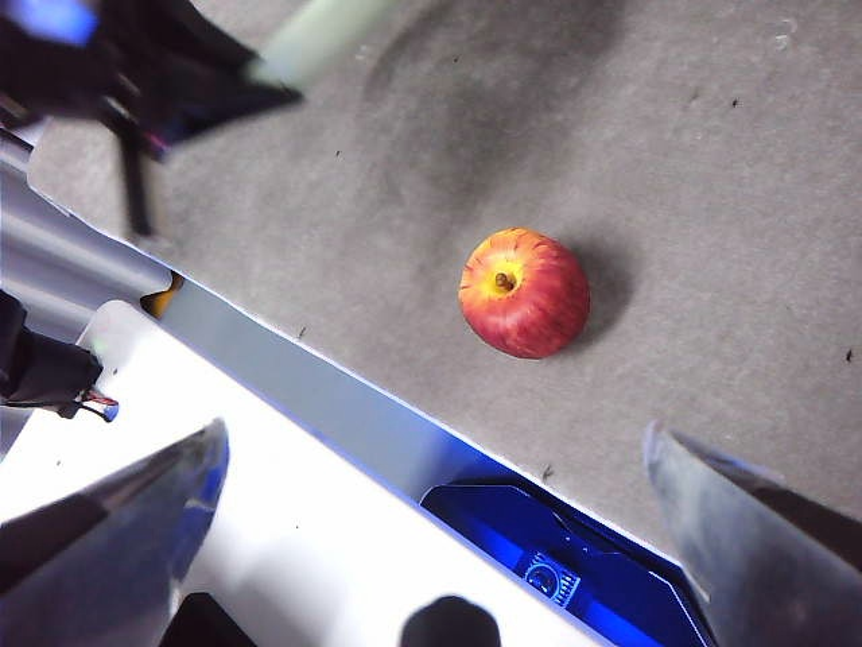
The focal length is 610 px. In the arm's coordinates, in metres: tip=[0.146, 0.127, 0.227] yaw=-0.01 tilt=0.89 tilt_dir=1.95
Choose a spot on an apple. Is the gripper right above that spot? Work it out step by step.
Apple: at (525, 290)
Going straight down, the gripper lands at: (613, 536)
Gap right in the picture ~ -0.021 m
Gap up in the picture ~ 0.116 m
Picture right, in the arm's axes = (cos(yaw), sin(yaw)) = (cos(-0.01), sin(-0.01)) = (1.000, -0.010)
Picture up, in the arm's axes = (-sin(yaw), cos(yaw)) = (0.010, 1.000)
Move = gap right * picture right + gap up * picture up = -0.021 * (1.000, -0.010) + 0.116 * (0.010, 1.000) = (-0.020, 0.116) m
New position = tip + move = (0.146, 0.127) + (-0.020, 0.116) = (0.126, 0.243) m
Length of the move = sqrt((-0.020)**2 + 0.116**2) = 0.118 m
Lined up (within 0.02 m)? 0.118 >= 0.02, so no
